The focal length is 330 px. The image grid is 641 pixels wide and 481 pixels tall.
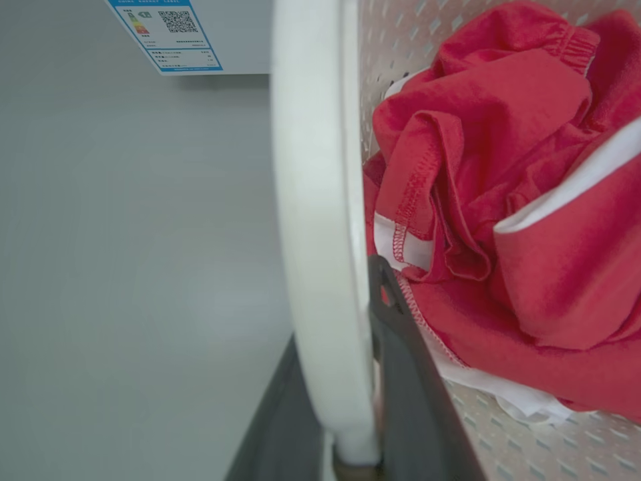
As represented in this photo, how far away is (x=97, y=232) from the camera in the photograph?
0.29 m

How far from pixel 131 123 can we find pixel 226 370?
22.8 centimetres

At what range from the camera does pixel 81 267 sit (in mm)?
280

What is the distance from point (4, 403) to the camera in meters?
0.26

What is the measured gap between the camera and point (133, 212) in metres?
0.29

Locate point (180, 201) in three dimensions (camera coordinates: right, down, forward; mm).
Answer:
(-120, -33, 297)

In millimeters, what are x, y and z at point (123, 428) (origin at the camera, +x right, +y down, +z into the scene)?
(-152, 145, 254)

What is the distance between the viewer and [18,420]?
255mm

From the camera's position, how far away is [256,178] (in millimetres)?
303

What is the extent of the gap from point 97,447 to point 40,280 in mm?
139

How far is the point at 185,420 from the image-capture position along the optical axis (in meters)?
0.25

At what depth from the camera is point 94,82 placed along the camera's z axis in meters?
0.31

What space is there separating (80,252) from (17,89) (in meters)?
0.16

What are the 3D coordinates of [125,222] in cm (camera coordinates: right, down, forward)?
(-16.3, -1.5, 29.0)

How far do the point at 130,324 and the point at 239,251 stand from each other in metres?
0.10

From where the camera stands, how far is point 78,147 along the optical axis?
0.30 m

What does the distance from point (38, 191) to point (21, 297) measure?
0.09 m

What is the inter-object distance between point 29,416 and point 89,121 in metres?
0.24
